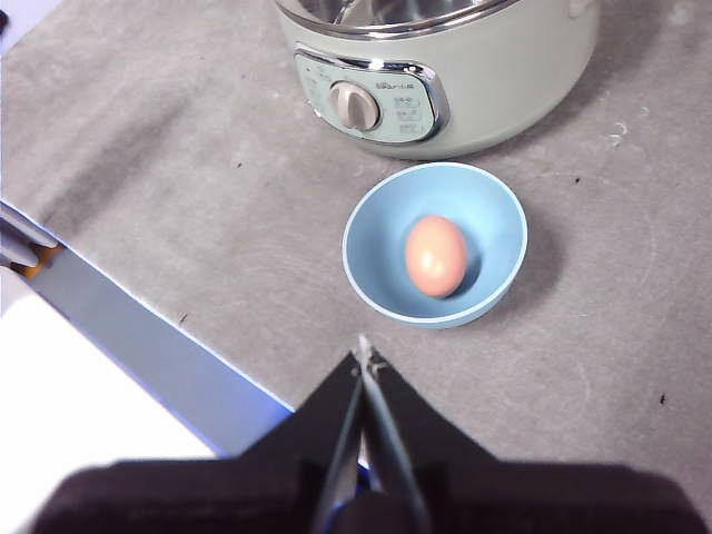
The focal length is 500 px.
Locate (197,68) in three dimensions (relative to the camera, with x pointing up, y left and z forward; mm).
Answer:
(224, 190, 573)

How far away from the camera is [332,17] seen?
0.42 meters

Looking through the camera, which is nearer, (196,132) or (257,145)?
(257,145)

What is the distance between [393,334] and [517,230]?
11.3cm

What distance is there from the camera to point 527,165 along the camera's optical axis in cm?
39.9

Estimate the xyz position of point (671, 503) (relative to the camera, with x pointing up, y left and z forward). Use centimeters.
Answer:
(-2.6, -3.3, 5.4)

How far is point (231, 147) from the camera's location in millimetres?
498

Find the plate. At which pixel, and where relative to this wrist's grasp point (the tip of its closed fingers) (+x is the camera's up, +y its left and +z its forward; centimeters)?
(384, 279), offset (1.6, -1.4, 22.6)

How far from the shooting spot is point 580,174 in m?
0.38

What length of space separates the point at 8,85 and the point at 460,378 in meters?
0.71

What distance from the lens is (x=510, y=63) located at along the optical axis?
0.33 metres

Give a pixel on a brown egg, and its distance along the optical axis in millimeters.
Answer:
(434, 254), 340 millimeters

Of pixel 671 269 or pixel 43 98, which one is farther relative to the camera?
pixel 43 98

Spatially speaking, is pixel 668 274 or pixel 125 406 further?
pixel 125 406

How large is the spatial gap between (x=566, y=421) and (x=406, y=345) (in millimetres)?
112

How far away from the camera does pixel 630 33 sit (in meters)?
0.43

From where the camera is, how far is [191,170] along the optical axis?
49.8 centimetres

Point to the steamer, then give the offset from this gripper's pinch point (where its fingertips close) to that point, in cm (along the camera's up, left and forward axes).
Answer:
[445,78], offset (14.8, -5.3, 19.4)

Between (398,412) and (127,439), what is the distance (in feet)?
1.18

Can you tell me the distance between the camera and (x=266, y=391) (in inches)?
14.54
